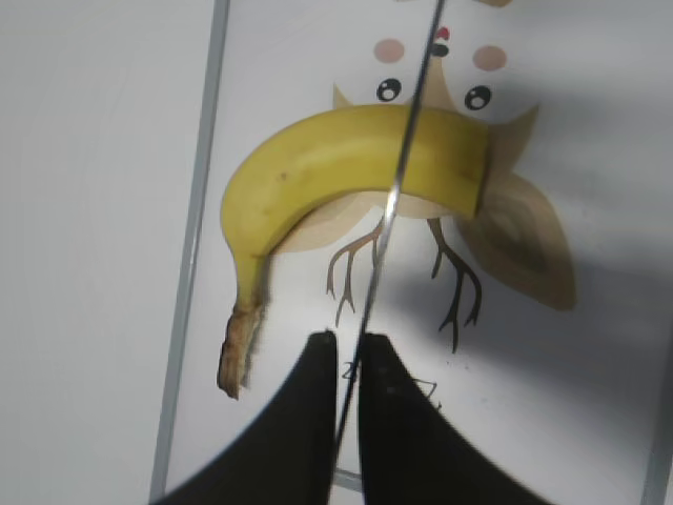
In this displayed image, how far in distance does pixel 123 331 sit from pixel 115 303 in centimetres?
1.6

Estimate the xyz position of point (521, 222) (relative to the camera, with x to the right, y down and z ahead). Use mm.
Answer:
(76, -6, 215)

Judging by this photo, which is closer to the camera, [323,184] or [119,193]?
[323,184]

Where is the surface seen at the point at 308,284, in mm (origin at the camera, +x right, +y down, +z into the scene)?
(-14, 22, 239)

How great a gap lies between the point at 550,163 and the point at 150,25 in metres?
0.20

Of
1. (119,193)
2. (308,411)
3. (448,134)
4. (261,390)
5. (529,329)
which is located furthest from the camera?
(119,193)

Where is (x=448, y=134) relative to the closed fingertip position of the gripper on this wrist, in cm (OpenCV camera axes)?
(3.9, -7.1, 7.5)

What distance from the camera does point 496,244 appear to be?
0.22 meters

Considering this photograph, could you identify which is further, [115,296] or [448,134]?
[115,296]

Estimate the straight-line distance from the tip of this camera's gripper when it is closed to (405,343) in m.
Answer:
0.11

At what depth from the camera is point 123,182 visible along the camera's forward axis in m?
0.27

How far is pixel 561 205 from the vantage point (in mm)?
212

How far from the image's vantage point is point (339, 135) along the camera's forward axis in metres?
0.20

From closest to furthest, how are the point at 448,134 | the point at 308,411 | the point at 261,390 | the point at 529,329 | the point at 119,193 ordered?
the point at 308,411 < the point at 448,134 < the point at 529,329 < the point at 261,390 < the point at 119,193

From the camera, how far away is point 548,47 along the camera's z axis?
212 mm

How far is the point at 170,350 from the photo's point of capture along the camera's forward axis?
260 mm

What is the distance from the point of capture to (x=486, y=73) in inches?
8.57

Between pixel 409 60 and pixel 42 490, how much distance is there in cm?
30.1

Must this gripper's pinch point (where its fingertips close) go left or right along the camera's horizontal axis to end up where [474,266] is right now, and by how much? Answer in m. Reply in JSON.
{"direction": "right", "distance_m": 0.056}

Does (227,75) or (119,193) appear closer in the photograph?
(227,75)

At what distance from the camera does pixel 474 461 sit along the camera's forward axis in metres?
0.07

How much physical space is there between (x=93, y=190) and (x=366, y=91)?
6.08 inches

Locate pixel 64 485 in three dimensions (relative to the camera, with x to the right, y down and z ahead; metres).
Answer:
(-0.151, 0.137, 0.286)

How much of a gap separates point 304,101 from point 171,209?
88mm

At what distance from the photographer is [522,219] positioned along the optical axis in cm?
21.5

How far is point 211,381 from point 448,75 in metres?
0.18

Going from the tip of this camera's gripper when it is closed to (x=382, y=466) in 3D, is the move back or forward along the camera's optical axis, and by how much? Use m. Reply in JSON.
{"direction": "back", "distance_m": 0.046}
